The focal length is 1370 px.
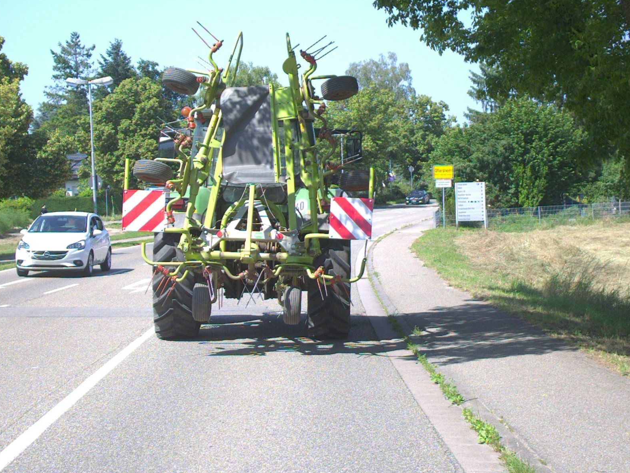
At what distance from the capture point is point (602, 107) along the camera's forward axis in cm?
1792

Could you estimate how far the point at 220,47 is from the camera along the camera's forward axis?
14147 millimetres

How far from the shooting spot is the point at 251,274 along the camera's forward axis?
51.8 feet

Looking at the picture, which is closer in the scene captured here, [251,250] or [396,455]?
[396,455]

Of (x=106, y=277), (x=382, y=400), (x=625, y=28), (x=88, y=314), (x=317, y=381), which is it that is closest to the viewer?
(x=382, y=400)

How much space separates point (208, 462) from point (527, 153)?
204ft

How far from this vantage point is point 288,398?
1119cm

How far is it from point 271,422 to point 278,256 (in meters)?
5.82

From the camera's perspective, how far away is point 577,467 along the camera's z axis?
803 cm

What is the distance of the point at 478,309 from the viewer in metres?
19.7

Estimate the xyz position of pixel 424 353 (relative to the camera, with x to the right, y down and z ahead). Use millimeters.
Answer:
(1173, 1248, 14655)

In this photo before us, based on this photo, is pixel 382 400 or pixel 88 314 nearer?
pixel 382 400

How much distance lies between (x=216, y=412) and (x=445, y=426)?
1.80m

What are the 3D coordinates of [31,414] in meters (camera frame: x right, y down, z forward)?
(-2.14, 1.33, 10.28)

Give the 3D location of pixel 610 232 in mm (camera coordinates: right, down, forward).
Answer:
(12026, -179, 55961)

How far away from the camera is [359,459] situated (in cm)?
851

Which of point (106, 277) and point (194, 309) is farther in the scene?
point (106, 277)

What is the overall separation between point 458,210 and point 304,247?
2112 inches

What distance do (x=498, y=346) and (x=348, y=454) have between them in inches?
246

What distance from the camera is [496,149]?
69259 millimetres

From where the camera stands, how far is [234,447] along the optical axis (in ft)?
29.1

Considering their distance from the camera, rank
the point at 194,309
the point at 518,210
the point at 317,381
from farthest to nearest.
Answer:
the point at 518,210 > the point at 194,309 > the point at 317,381

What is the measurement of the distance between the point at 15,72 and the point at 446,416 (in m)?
42.7
